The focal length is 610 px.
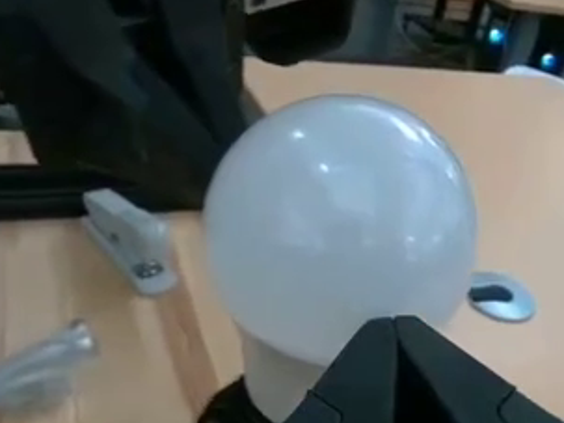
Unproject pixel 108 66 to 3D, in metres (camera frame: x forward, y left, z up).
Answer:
(0.164, 0.044, 0.037)

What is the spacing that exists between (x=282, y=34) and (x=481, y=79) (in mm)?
1048

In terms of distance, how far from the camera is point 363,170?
4.74 inches

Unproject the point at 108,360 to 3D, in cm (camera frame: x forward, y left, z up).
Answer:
(44.5, 12.2, -10.7)

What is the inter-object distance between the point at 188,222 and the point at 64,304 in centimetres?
15.5

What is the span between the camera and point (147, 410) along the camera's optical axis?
0.410 metres

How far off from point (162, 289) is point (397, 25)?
3330mm

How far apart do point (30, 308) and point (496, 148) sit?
670 mm

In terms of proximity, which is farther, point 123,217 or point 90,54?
point 123,217

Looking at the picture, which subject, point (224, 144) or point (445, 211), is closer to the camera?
point (445, 211)

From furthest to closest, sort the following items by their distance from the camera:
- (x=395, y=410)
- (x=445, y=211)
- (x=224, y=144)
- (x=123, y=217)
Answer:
(x=123, y=217)
(x=224, y=144)
(x=445, y=211)
(x=395, y=410)

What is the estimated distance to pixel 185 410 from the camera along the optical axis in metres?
0.413

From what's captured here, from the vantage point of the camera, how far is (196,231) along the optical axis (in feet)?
1.955

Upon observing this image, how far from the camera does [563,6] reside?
7.414 feet

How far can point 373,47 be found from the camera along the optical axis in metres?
3.519

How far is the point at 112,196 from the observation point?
56.2 cm

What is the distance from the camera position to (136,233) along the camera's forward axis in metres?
0.513

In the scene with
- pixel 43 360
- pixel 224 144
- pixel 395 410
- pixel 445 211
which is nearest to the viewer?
pixel 395 410

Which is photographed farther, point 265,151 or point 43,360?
point 43,360

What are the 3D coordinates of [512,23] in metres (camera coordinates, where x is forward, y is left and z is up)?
(2.514, -0.978, 0.797)

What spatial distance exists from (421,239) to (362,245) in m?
0.012

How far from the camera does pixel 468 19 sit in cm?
350.3

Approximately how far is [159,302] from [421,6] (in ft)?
11.540
